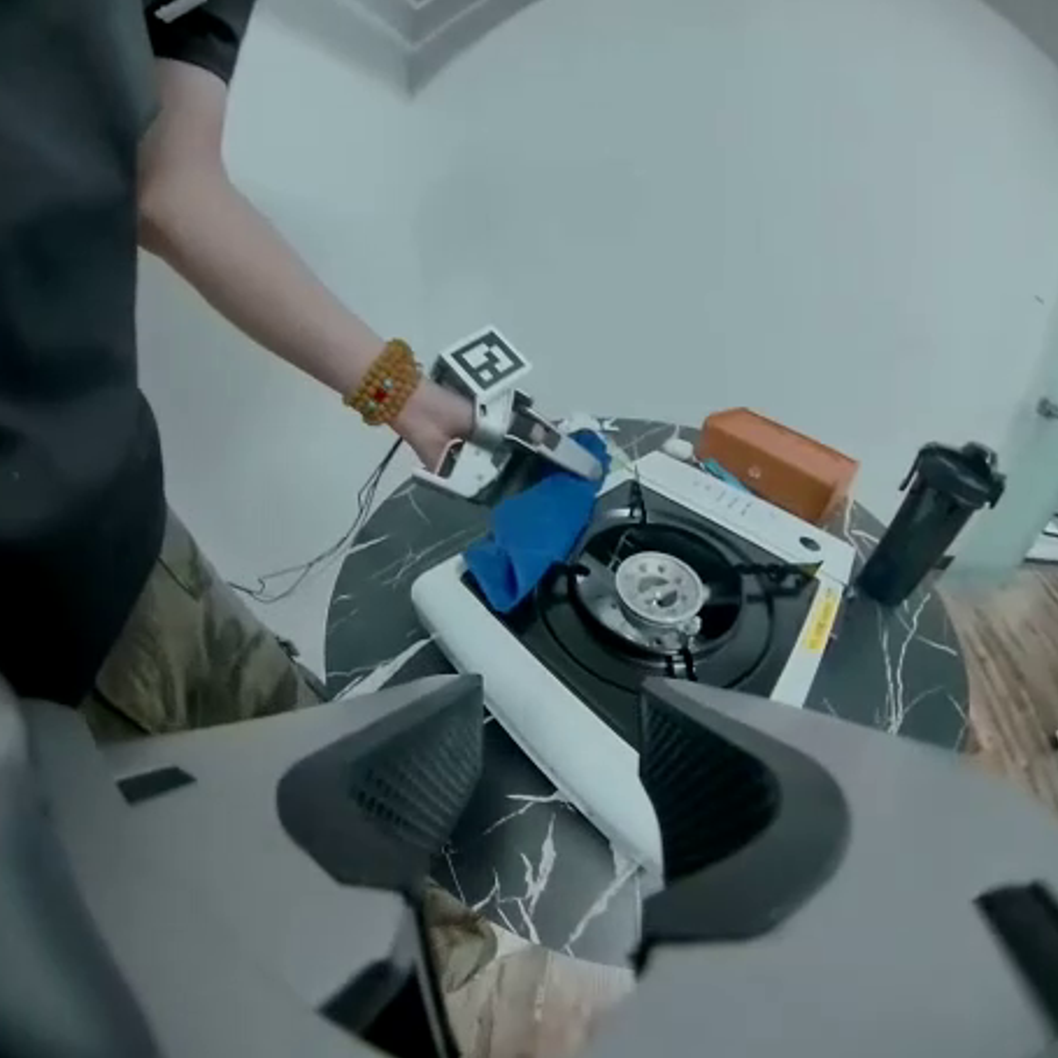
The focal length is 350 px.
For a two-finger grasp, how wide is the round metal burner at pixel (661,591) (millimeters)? My estimate is 68 mm.
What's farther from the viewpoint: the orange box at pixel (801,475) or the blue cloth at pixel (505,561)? Farther: the orange box
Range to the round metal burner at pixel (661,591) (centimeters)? About 25.7 cm from the camera.
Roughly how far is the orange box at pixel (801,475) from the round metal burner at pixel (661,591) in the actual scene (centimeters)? 35.9 cm
